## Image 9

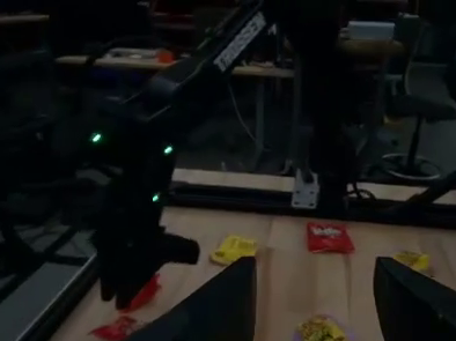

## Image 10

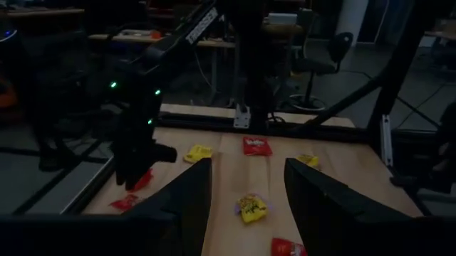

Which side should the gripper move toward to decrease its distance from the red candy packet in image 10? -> left
